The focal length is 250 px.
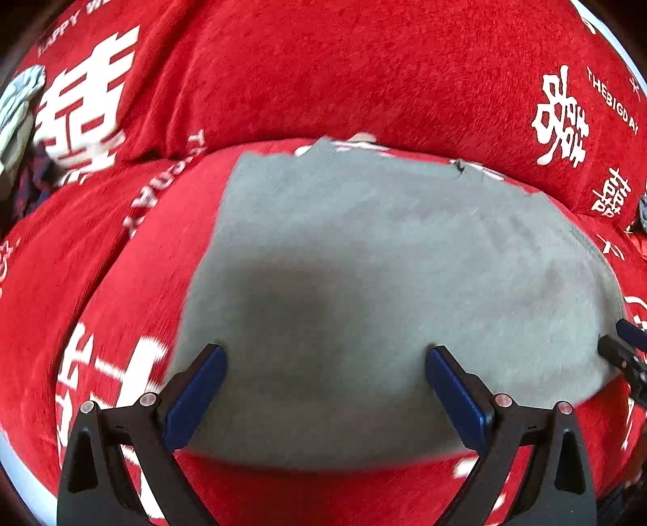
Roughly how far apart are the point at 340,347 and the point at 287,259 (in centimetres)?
5.6

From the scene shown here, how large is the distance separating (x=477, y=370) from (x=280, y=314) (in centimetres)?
10.4

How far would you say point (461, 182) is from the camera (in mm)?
243

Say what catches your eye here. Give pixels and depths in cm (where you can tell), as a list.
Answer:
- padded backrest (364, 73): 22.1 cm
- small grey garment (364, 243): 14.7 cm
- red cover (101, 283)

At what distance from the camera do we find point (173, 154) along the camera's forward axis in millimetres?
306

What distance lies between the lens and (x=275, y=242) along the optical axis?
0.144 metres

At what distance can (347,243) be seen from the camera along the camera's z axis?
0.146 m

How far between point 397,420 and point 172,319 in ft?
0.435

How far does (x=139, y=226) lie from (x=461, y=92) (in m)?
0.415

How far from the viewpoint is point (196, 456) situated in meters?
0.082

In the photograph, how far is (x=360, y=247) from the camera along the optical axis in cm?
14.5

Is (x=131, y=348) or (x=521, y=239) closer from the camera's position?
(x=131, y=348)

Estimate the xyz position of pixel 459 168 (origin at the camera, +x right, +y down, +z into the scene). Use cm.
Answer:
(17.5, -14.0, 27.2)

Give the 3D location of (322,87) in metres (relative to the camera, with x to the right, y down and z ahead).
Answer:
(-0.005, -0.226, 0.239)

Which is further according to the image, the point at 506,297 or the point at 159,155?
the point at 159,155

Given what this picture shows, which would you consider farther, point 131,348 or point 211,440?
point 131,348

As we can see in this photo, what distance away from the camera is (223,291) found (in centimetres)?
12.2

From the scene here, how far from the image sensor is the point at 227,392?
0.096m
